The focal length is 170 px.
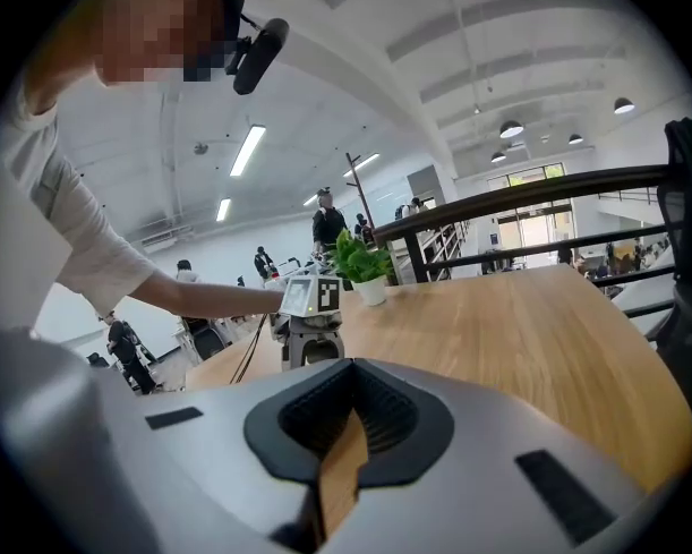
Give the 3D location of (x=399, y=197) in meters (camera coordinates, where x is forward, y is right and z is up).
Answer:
(5.294, 1.774, 2.668)

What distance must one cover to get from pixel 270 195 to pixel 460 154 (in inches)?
291.90

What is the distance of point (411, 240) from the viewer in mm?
765

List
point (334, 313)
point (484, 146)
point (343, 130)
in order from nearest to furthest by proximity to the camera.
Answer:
point (334, 313) → point (343, 130) → point (484, 146)

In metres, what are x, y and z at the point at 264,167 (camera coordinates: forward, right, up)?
(4.019, -2.269, 3.018)

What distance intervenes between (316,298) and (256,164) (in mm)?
5143

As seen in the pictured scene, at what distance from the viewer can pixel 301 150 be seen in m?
3.931

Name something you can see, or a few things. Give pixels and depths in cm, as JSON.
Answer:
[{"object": "potted plant", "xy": [364, 266], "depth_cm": 57.8}]

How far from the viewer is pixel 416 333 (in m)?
0.387

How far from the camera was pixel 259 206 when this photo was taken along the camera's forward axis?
18.857 feet

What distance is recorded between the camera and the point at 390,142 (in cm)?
460.1

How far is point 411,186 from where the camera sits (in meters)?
4.917

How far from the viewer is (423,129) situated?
74.98 inches

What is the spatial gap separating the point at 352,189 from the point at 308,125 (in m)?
3.187

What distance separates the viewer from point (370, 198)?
593.1 cm

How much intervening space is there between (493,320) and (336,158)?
6157 mm

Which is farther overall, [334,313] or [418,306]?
[418,306]
